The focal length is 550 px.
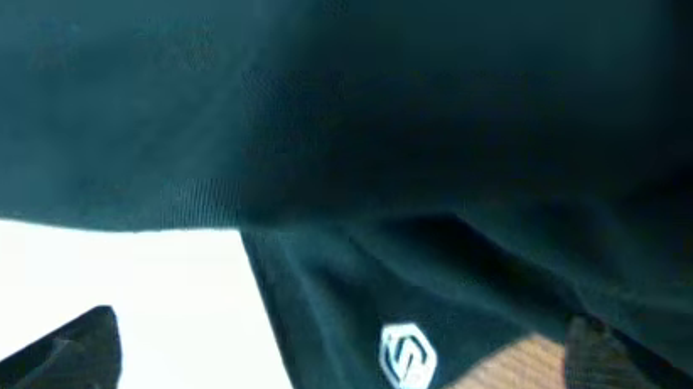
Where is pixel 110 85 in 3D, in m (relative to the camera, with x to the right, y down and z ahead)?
(-0.070, -0.033, 0.160)

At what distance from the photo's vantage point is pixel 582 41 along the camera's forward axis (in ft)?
0.434

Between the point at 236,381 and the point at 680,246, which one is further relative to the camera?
the point at 236,381

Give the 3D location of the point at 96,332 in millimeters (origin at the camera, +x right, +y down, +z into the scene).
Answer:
(-40, 22, 90)

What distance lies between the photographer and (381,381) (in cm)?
15.2

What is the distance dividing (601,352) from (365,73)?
0.084 m

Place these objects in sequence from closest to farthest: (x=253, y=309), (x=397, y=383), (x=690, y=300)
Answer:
(x=690, y=300)
(x=397, y=383)
(x=253, y=309)

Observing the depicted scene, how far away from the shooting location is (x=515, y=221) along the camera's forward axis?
0.138 metres

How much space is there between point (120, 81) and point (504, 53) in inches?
4.30

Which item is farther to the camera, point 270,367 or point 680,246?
point 270,367

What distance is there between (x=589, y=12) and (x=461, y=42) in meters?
0.032

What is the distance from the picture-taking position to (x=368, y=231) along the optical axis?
15.0 centimetres

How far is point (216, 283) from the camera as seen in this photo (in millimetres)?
174

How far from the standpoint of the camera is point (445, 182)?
13.7 cm

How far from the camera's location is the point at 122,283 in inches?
6.98

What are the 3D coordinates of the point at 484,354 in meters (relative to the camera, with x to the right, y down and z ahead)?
(0.039, 0.044, 0.156)

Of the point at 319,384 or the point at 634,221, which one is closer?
the point at 634,221

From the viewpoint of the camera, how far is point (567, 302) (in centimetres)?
14.7

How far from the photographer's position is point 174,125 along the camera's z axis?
6.08 inches

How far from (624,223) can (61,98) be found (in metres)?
0.162

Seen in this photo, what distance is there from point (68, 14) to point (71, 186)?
51 mm

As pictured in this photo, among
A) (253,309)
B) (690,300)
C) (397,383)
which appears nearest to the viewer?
(690,300)
